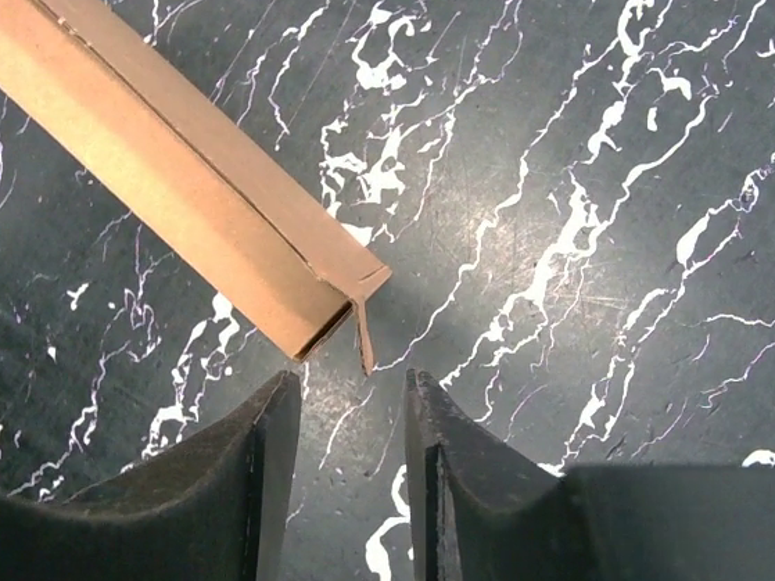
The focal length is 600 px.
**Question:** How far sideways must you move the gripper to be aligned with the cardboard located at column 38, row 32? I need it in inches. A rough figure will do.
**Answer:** Left 4 inches.

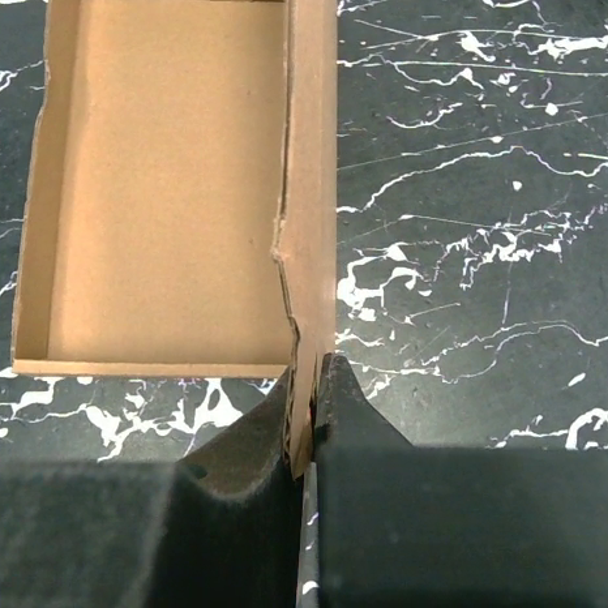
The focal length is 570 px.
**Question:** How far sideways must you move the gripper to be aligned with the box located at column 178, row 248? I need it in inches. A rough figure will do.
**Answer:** Left 3 inches.

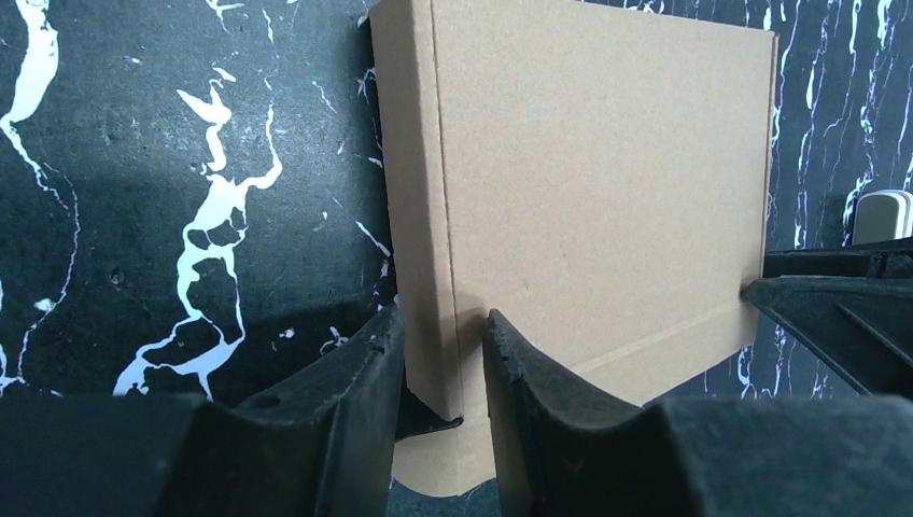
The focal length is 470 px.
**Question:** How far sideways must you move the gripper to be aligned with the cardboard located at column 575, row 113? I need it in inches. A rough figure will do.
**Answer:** Right 2 inches.

